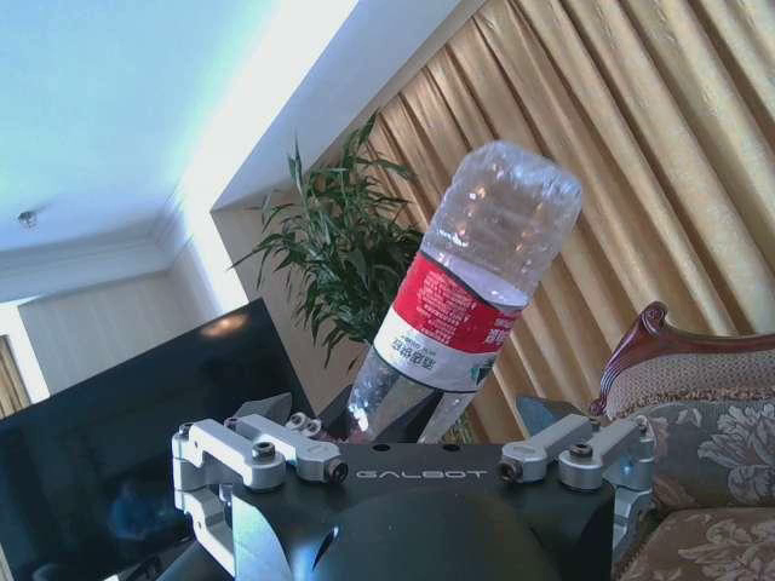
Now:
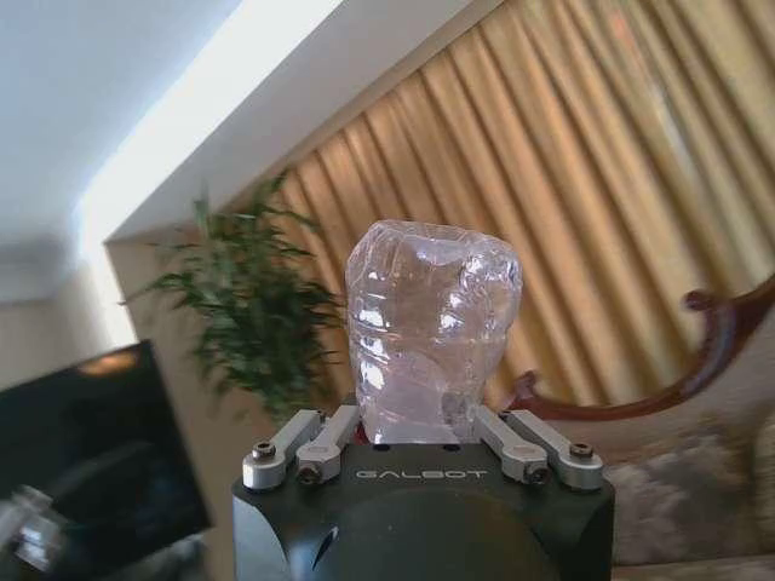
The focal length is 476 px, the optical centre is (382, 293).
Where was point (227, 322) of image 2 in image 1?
[330, 276]
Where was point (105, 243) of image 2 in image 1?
[212, 212]
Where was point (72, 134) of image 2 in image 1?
[171, 111]
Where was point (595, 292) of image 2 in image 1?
[729, 210]
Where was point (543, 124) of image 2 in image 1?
[658, 20]
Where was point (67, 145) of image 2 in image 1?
[168, 122]
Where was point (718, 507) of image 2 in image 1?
out of view
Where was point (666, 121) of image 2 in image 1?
out of view
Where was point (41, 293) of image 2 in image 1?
[163, 265]
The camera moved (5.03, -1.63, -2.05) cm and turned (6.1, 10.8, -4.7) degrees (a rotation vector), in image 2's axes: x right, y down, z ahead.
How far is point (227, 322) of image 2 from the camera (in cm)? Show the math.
Same point in image 1: (330, 276)
Lens distortion: small
Without the rotation = (330, 276) rotated by (-6.1, -10.8, 4.7) degrees = (236, 319)
Disparity in x = 236 − 227 = 9 px, too small to triangulate
Depth by eye ≈ 201.0 cm
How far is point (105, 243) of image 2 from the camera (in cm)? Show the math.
Same point in image 1: (212, 212)
Lens distortion: small
Without the rotation = (212, 212) rotated by (-6.1, -10.8, 4.7) degrees = (112, 240)
Disparity in x = 112 − 105 = 7 px, too small to triangulate
Depth by eye ≈ 257.1 cm
